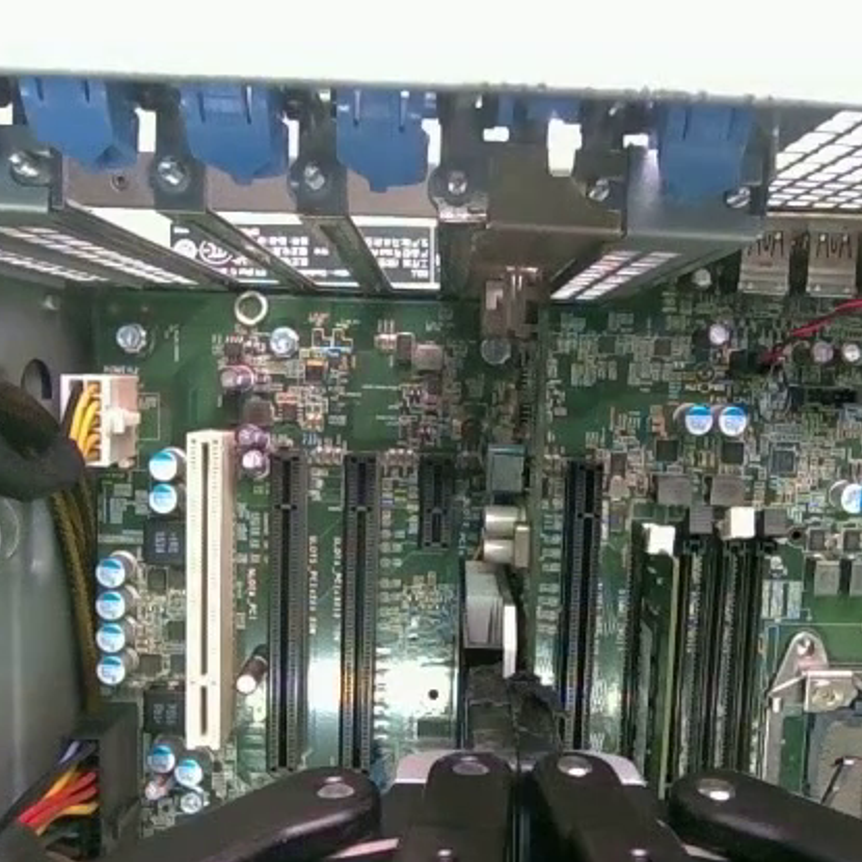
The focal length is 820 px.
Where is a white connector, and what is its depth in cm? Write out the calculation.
Pixel: (208, 680)
Edge pixels: (210, 430), (210, 746)
Span in pixels = 746 - 430 = 316 px
Actual span ≈ 8.5 cm
Distance from the camera = focal length × actual span / span in pixels = 820 × 8.5 / 316 = 22.1 cm
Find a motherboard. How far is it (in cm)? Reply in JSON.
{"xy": [763, 543], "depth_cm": 22.0}
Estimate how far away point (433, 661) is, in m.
0.233
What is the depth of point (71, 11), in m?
0.072
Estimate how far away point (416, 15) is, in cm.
7.3
